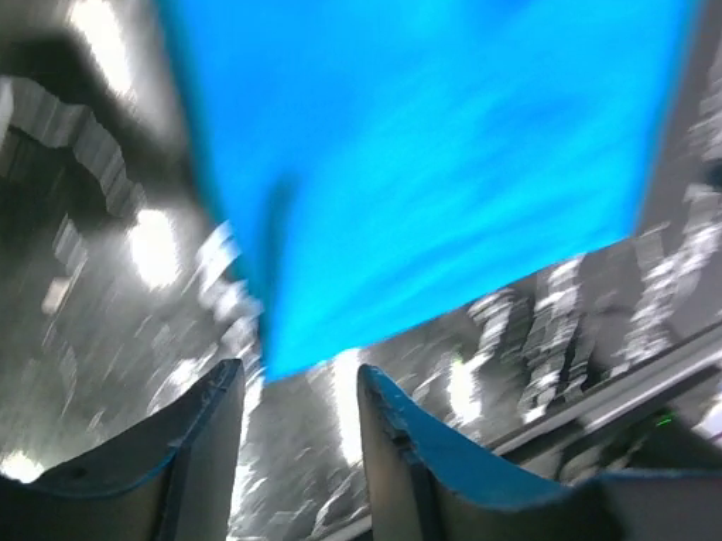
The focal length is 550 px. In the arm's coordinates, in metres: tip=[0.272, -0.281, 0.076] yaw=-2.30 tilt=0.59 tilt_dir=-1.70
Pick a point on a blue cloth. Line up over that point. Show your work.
Blue cloth: pixel (423, 132)
Where the gripper would land: (213, 272)
Offset right in the image ≈ 0.080 m
Offset up in the image ≈ 0.044 m
Image right, in the arm's axes = (cos(yaw), sin(yaw)) = (cos(-2.30), sin(-2.30)) = (-0.666, -0.746)
Image up, in the arm's axes = (-sin(yaw), cos(yaw)) = (0.746, -0.666)
Move = offset right × image right + offset up × image up = 0.080 × (-0.666, -0.746) + 0.044 × (0.746, -0.666) = (-0.020, -0.089) m
New position = tip + move = (0.272, -0.281) + (-0.020, -0.089) = (0.252, -0.370) m
Distance to move = √((-0.020)² + (-0.089)²) = 0.091 m
Lined up before the move (within 0.02 m)? 0.091 ≥ 0.02, so no
